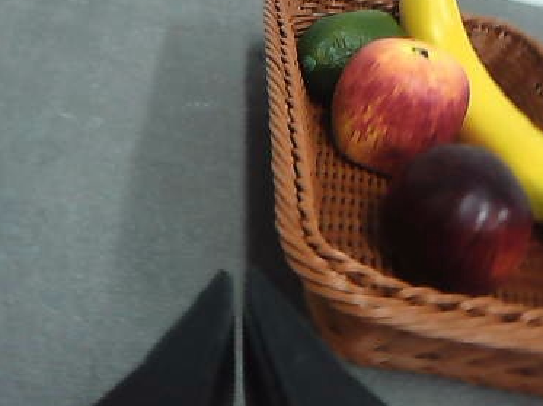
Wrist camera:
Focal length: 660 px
If we only count the gripper's forward direction, how far is the red-orange round fruit @ column 398, row 99 from the fingertips, in cm? Roughly is fine.

21 centimeters or so.

Let me know if the plum or the green fruit @ column 338, row 47 is nearer to the fingertips.

It's the plum.

Which direction, left or right, aligns the end effector with the red-orange round fruit @ column 398, row 99?

That's right.

With respect to the gripper, is the brown wicker basket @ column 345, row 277 located on the left or on the right?

Hmm, right.

